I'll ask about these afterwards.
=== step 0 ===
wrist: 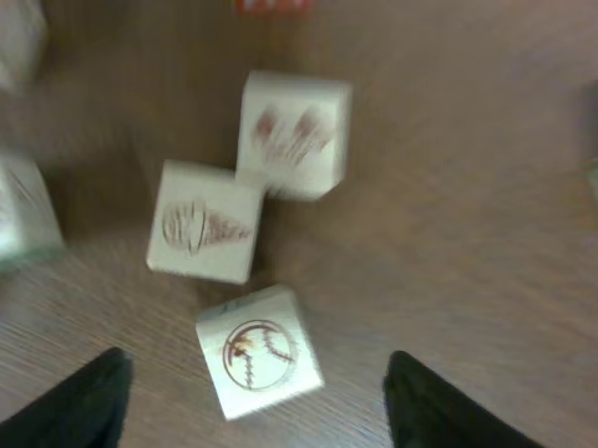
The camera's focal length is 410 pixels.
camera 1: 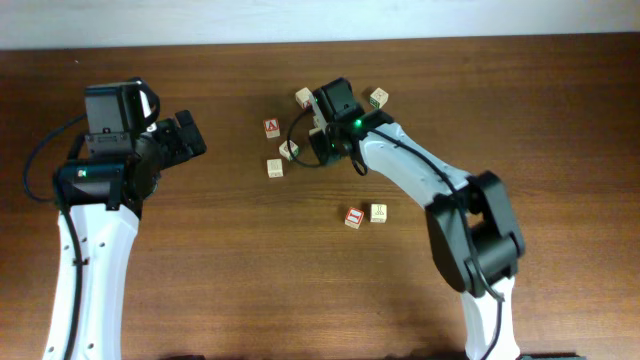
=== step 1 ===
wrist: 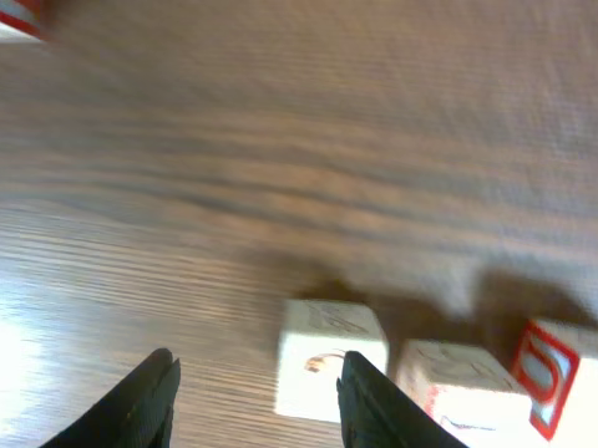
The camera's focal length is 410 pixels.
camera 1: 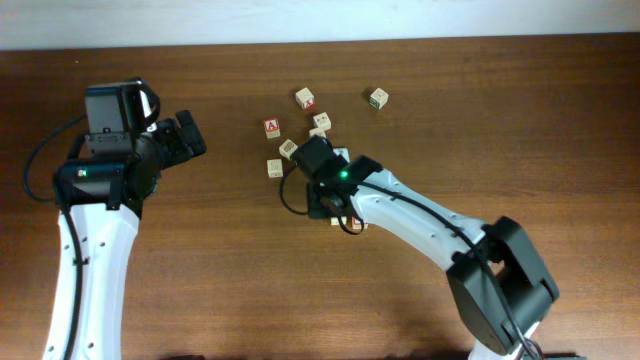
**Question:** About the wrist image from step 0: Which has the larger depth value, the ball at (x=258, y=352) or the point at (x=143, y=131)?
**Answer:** the point at (x=143, y=131)

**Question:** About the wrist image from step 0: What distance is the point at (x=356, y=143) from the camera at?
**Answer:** about 158 mm

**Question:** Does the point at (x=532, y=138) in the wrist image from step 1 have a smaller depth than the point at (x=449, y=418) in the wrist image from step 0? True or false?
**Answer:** false

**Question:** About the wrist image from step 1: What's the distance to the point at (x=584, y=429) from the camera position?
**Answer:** about 127 mm

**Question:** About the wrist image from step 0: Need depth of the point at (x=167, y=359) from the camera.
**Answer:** about 141 mm

